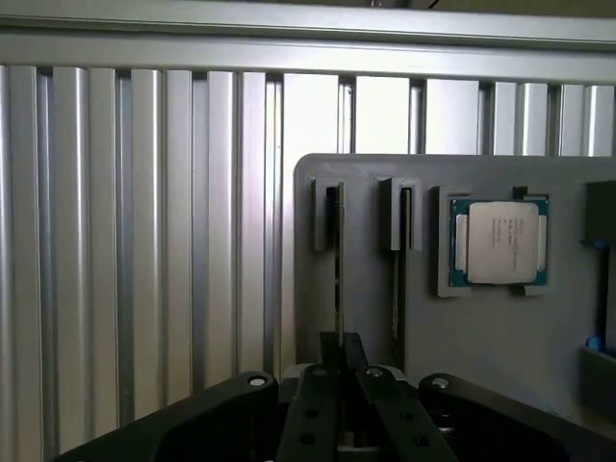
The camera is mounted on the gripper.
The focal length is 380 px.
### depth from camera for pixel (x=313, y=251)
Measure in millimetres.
roughly 204 mm

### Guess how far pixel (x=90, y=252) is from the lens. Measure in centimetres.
roughly 20.5 cm

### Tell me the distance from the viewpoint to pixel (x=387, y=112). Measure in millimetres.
roughly 211 mm

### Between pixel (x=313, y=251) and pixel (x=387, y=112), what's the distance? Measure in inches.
roughly 3.5 in

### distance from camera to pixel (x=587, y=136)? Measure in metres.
roughly 0.219 m

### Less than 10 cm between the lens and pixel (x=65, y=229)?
nope

